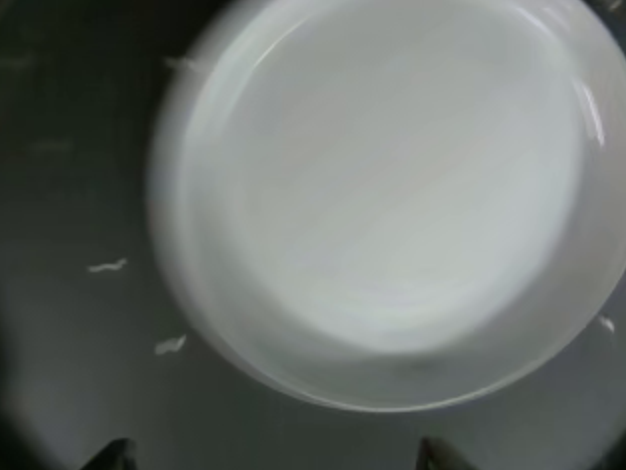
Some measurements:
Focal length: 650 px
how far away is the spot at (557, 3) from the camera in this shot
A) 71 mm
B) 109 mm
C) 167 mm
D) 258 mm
D) 258 mm
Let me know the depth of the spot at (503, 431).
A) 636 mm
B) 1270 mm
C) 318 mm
C) 318 mm
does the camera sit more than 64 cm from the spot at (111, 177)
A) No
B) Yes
A) No
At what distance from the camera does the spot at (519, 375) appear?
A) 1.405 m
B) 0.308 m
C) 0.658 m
B) 0.308 m
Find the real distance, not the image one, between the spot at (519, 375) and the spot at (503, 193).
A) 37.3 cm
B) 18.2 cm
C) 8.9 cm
C) 8.9 cm
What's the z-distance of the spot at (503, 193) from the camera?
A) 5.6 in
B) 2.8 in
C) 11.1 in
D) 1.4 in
C) 11.1 in
